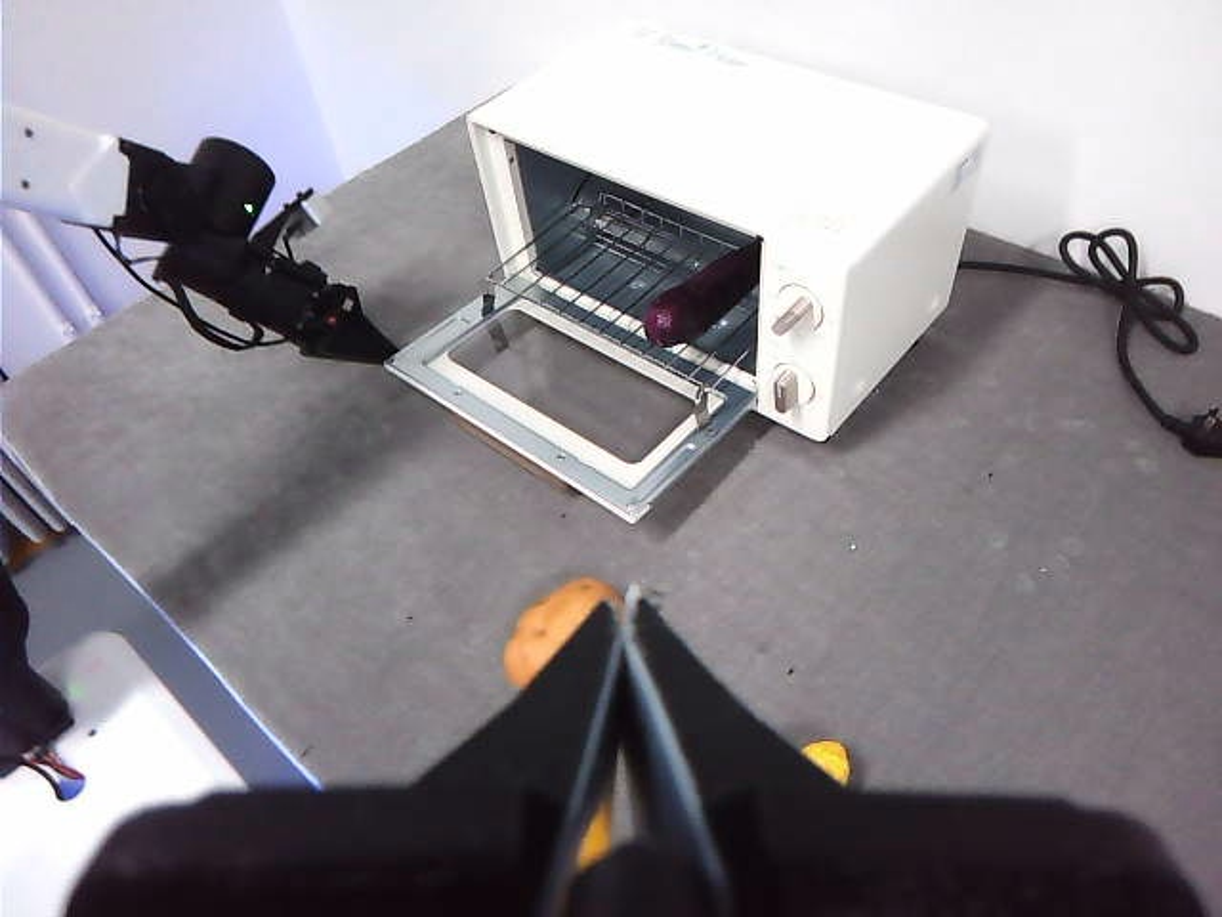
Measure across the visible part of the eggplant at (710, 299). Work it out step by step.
Actual size ≈ 3.9 cm
Edge pixels: (695, 274), (721, 316)
Size in the image = sqrt((721 - 695)^2 + (316 - 274)^2) = 49 px
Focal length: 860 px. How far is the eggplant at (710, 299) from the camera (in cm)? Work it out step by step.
Depth = focal length * actual size / size in the image = 860 * 3.9 / 49 = 68.4 cm
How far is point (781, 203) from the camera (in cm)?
58.8
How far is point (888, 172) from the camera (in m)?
0.60
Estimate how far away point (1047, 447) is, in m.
0.69
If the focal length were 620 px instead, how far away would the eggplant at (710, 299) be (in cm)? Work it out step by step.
Depth = focal length * actual size / size in the image = 620 * 3.9 / 49 = 49.3 cm
